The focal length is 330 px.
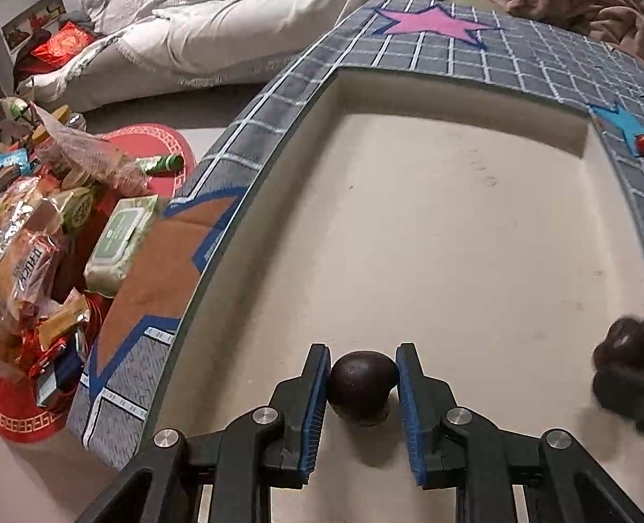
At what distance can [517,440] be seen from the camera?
6.4cm

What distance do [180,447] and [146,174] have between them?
1.971 feet

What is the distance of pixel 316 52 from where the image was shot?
1.037ft

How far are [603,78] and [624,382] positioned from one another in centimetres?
45.9

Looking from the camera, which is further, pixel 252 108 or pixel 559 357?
pixel 252 108

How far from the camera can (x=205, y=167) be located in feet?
0.709

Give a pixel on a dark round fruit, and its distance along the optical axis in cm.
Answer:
[362, 391], 10.1 cm

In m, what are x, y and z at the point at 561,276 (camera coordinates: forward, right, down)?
(0.140, 0.125, 0.008)

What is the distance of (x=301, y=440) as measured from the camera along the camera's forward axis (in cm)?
7.3

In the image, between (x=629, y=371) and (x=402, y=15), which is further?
(x=402, y=15)

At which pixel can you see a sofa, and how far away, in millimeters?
[252,0], 904 millimeters

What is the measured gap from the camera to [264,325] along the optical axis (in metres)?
0.151

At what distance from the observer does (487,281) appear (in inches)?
5.73

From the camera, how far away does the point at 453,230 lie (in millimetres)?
165

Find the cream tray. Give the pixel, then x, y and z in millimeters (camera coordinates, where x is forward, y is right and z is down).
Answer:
(440, 202), at (176, 67, -34)

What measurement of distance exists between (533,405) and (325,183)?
165 millimetres

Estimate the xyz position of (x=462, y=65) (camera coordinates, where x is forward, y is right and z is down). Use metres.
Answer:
(0.284, 0.144, -0.213)

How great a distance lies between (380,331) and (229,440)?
0.087 meters

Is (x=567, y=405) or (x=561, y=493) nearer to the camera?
(x=561, y=493)

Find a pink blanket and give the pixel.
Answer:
(588, 5)

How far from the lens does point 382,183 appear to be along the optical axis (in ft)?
0.626
